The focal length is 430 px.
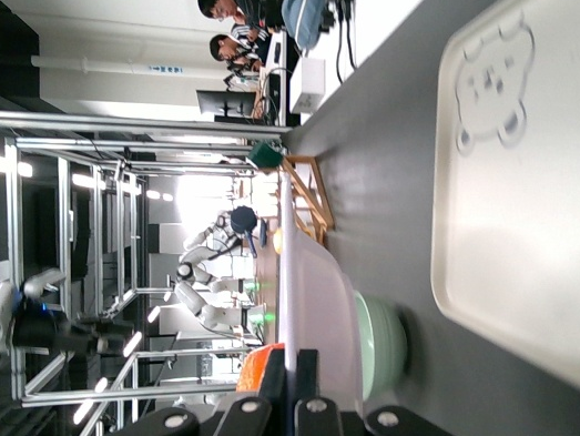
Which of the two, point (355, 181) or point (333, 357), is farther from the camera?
point (355, 181)

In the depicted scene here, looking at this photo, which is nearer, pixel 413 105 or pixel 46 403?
pixel 413 105

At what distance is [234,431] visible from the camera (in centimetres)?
10.6

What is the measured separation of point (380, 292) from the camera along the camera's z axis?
0.625 metres

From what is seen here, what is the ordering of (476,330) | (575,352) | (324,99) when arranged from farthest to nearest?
(324,99) → (476,330) → (575,352)

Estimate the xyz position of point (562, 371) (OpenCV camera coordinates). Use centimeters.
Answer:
(18.0, 10.1, 26.9)

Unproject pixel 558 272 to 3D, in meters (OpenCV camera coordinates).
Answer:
(0.179, 0.036, 0.275)

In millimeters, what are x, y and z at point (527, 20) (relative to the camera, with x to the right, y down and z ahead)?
(178, -148, 313)

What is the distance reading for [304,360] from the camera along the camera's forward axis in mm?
148

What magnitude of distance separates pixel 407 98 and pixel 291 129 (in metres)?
0.906

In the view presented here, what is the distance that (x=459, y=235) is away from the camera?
0.402 meters

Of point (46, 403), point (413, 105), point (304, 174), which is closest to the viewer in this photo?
point (413, 105)

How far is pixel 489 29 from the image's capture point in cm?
36.1

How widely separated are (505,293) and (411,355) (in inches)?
8.24

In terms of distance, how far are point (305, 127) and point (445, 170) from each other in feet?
2.930

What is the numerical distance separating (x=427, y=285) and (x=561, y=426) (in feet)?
0.700

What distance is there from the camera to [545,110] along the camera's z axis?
0.292 metres

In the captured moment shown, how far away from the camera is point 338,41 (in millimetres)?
935

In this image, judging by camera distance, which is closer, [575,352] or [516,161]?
[575,352]

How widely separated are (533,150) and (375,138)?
371 millimetres

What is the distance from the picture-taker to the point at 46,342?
2.138 feet

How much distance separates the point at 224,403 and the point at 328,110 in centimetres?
92.0

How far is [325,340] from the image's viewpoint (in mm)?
167
